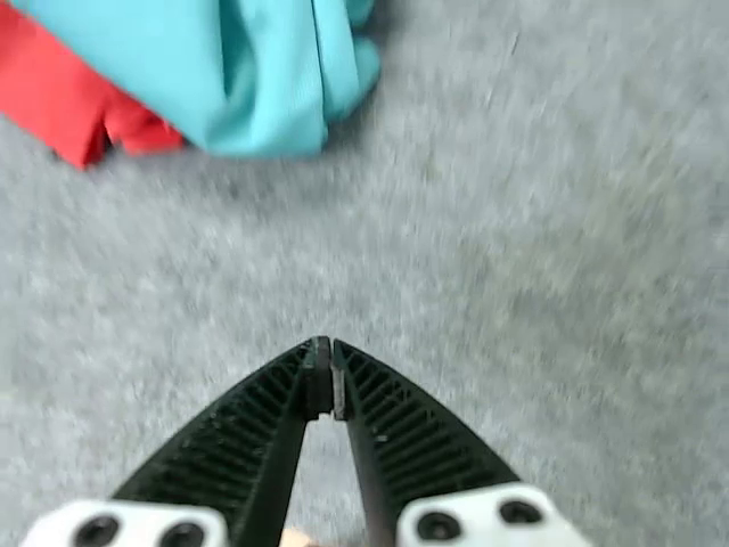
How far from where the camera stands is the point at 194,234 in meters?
0.25

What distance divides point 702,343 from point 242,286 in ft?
0.69

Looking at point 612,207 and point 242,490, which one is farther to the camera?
point 612,207

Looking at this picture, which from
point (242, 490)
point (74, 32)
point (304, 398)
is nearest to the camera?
point (242, 490)

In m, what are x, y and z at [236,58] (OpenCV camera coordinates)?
(-0.046, -0.083, 0.208)

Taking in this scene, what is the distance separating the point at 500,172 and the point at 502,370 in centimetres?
9.1

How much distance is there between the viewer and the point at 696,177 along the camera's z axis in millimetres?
235

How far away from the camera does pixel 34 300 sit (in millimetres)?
250

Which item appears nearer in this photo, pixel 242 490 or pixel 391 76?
pixel 242 490

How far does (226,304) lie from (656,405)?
20.0cm

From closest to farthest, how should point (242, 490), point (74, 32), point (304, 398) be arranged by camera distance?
point (242, 490)
point (304, 398)
point (74, 32)

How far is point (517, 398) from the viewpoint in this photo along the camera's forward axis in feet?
0.77

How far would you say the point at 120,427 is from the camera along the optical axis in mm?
246

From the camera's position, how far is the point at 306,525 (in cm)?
23.6

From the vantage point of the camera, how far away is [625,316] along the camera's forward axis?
233mm

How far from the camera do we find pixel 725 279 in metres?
0.23

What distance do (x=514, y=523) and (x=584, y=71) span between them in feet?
0.73

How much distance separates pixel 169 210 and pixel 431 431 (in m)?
0.19

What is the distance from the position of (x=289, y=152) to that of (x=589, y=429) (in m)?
0.18

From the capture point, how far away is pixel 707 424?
230mm

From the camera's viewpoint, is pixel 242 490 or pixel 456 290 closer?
pixel 242 490

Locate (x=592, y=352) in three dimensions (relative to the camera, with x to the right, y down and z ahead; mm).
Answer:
(109, 38, 234)

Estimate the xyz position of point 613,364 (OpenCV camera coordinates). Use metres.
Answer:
(0.118, 0.043, 0.233)
